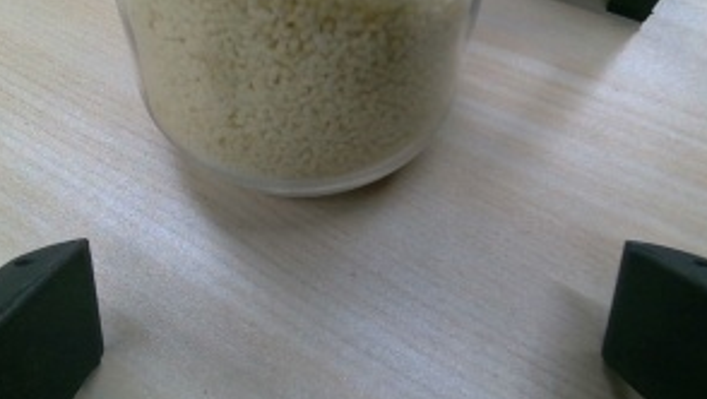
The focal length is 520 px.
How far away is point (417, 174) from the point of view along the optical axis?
133 mm

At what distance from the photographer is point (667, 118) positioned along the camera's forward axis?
150 mm

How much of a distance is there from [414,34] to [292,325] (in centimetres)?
6.2

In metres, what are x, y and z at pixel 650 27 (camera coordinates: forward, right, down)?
(0.169, 0.089, -0.052)

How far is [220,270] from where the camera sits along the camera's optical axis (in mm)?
115

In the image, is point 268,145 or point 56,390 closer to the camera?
point 56,390

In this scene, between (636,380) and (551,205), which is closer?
(636,380)

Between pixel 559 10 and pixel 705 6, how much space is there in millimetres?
47

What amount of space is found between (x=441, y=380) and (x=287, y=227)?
0.157ft

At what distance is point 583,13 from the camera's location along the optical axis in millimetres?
170

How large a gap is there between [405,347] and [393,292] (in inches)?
0.49

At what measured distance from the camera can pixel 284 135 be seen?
0.325 feet

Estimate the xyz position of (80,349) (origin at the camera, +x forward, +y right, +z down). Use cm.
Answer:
(7.7, -4.3, 2.3)

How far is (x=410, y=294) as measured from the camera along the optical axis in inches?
4.58

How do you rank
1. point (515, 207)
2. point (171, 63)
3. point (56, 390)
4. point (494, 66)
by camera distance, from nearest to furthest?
point (56, 390), point (171, 63), point (515, 207), point (494, 66)

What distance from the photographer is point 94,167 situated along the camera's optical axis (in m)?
0.125

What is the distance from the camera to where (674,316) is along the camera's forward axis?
0.258ft

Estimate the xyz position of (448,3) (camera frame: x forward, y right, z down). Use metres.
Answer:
(0.092, 0.016, -0.033)

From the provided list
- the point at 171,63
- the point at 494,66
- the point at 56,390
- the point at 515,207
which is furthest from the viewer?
the point at 494,66

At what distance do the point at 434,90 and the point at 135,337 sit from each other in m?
0.080

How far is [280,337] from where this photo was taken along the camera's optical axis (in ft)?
0.354

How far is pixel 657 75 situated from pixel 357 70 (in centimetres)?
11.0

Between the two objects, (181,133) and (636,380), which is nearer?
(636,380)
